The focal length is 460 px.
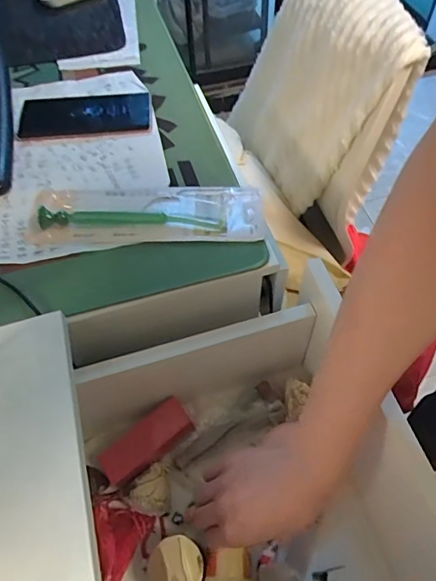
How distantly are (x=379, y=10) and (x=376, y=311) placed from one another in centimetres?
42.5

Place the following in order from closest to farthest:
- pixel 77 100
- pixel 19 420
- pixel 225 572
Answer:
1. pixel 19 420
2. pixel 225 572
3. pixel 77 100

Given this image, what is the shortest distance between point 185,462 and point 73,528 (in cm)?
17.8

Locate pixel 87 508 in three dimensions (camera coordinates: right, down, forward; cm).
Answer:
(-9.0, 15.1, 32.7)

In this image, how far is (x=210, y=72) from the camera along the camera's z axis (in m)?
1.723

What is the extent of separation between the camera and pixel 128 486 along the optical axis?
0.462m

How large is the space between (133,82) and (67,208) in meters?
0.237

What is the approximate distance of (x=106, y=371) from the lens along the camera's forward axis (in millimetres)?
416

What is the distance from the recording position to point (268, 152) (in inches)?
30.06

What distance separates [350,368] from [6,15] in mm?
732

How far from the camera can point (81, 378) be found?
412 millimetres

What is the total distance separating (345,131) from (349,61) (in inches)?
3.24

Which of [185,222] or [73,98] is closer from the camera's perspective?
[185,222]

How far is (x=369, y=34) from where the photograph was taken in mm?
526

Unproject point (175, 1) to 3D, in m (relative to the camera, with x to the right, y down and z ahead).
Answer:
(-0.151, -1.018, 1.589)

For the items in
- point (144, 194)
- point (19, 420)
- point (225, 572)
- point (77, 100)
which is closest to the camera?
point (19, 420)

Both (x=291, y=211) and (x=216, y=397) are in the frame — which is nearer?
(x=216, y=397)

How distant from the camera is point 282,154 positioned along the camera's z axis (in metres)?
0.728

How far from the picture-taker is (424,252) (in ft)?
0.872

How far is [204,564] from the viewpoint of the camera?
422 mm

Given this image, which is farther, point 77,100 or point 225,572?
point 77,100

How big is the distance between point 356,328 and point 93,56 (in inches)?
21.74

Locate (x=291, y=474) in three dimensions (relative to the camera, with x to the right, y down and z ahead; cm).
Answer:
(5.5, 13.9, 34.9)
